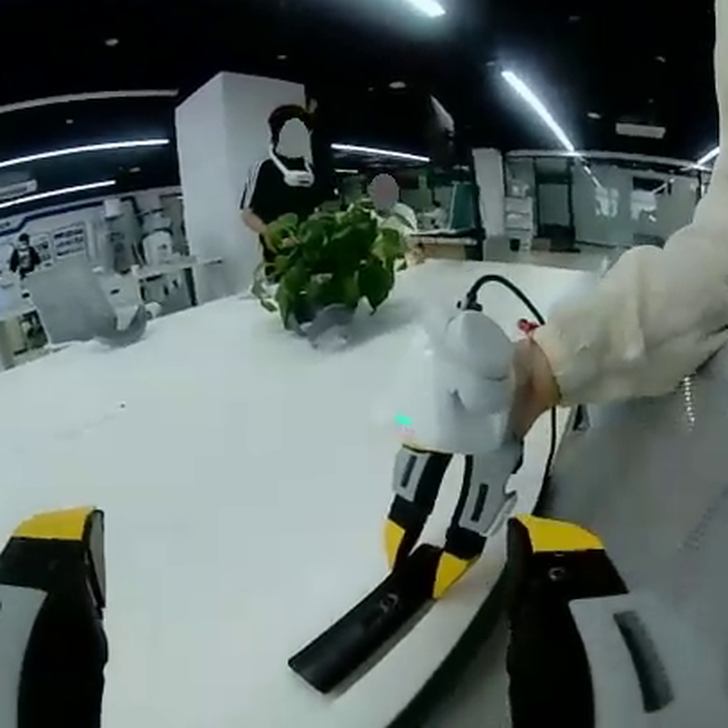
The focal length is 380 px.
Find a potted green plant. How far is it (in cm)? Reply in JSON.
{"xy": [338, 258], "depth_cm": 81.1}
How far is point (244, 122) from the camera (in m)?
2.811
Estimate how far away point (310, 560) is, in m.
0.278
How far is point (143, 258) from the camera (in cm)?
329.7
